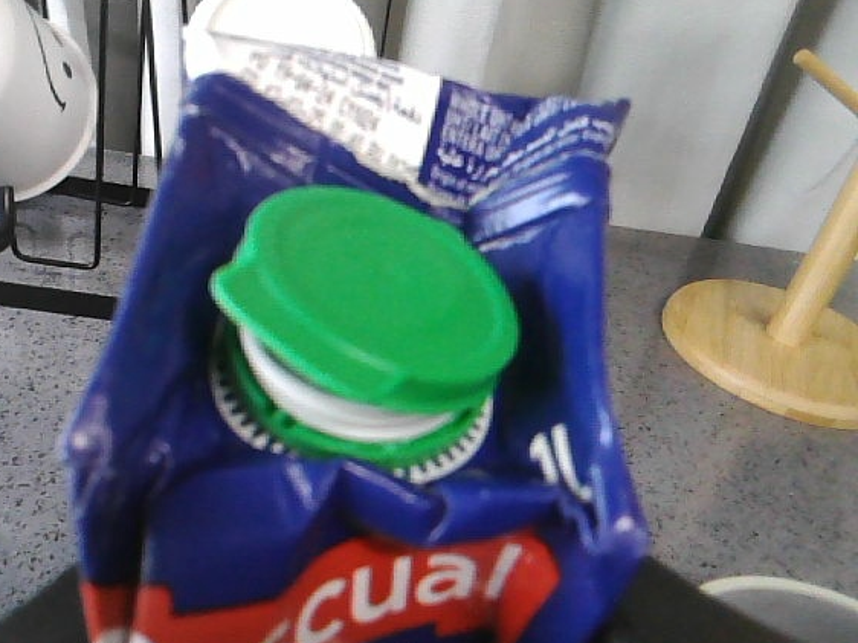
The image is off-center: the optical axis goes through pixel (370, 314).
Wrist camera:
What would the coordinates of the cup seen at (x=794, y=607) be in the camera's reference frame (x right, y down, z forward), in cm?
(13.0, 9.0, 23.1)
